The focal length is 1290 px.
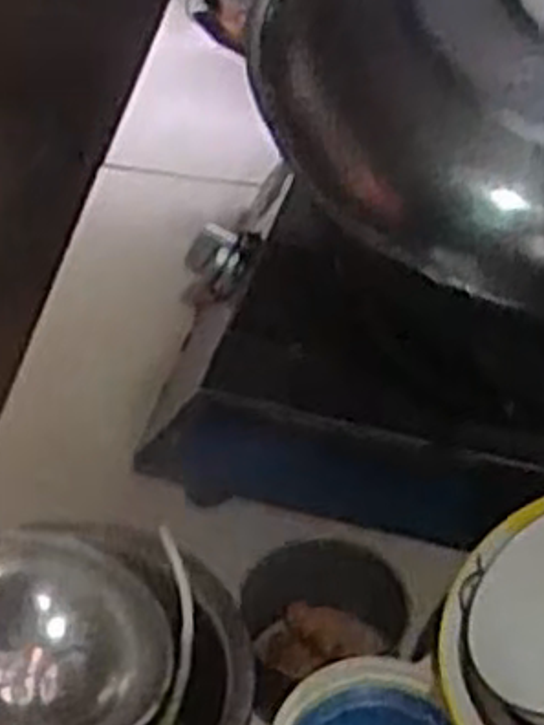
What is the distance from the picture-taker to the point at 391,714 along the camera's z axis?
67.5 cm

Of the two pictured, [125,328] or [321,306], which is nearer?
[321,306]

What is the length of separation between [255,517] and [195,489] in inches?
1.76

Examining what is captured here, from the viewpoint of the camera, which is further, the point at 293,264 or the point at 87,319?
the point at 87,319

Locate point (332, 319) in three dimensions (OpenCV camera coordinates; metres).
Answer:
(0.036, -0.025, 0.771)

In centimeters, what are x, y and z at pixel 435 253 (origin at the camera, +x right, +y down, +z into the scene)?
(8.0, -5.3, 63.6)

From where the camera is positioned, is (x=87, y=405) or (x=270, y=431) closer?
(x=270, y=431)

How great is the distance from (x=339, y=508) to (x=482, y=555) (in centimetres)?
14.9

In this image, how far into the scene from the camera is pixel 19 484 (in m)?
0.96

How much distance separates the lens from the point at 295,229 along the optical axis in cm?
85.0

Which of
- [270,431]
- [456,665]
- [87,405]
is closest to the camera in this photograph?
[456,665]

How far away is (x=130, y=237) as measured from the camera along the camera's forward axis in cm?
102.1

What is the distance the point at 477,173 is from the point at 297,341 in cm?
18.5

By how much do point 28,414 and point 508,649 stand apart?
475 mm

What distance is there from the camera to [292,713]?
0.65 metres

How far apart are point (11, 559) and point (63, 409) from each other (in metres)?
0.29

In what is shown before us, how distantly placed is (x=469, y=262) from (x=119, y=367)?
40.4 centimetres

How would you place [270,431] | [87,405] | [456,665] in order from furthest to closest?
[87,405] > [270,431] > [456,665]

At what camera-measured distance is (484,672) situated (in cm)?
59.7

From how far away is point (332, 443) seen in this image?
0.76 metres

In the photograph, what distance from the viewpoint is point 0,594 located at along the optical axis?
681mm

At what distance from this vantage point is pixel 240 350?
79.0 cm

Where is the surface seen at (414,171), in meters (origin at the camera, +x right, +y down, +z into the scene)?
(0.071, -0.094, 0.642)
